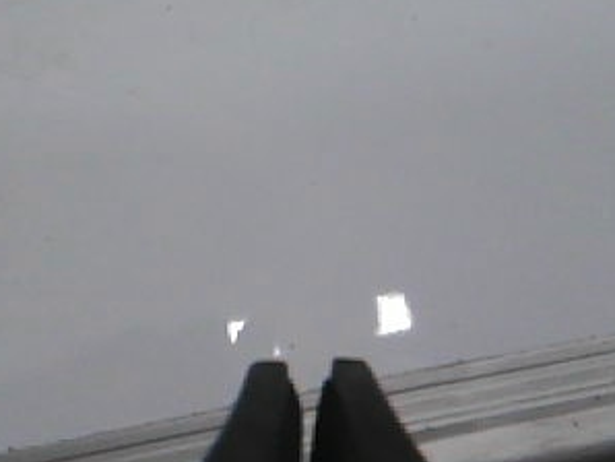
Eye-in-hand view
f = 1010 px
Q: For this image, determine the depth of the spot at pixel 147,31. Give it in mm.
A: about 190 millimeters
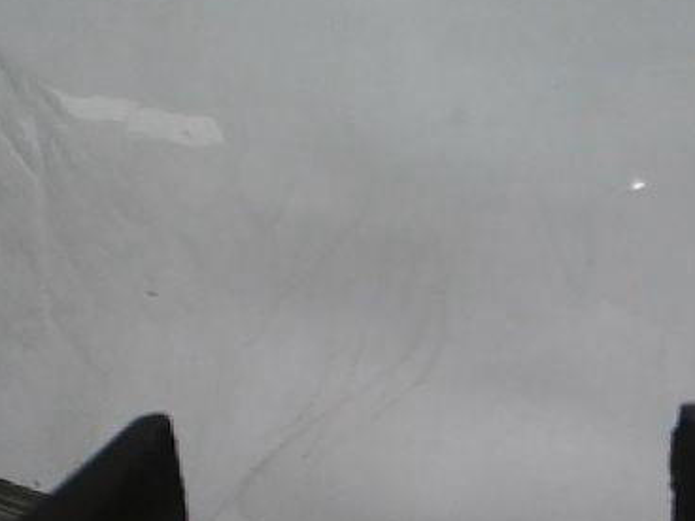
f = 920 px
Q: For this image, determine the depth of the spot at pixel 221,514. Give it in mm.
A: about 271 millimeters
